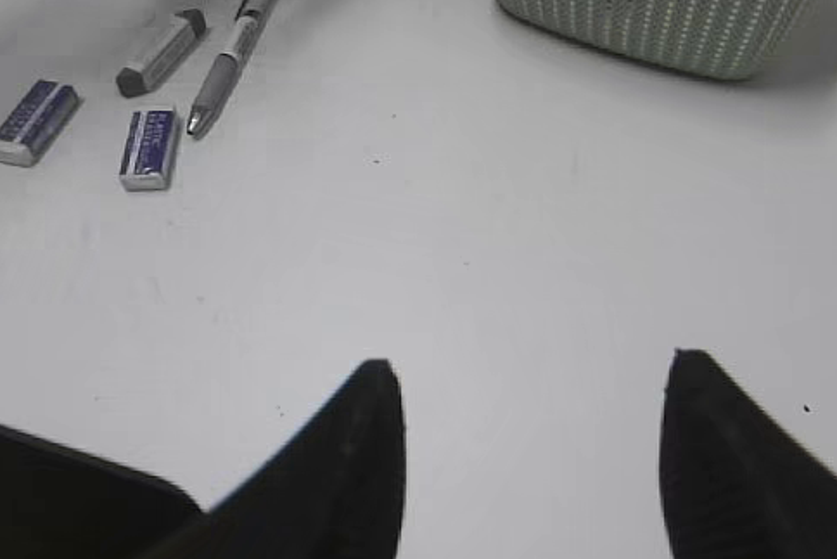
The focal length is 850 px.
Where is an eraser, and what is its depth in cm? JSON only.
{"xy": [49, 104], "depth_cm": 43.4}
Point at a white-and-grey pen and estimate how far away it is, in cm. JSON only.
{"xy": [222, 78], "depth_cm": 45.6}
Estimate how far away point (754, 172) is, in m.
0.45
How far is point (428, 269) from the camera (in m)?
0.40
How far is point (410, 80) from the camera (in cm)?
47.4
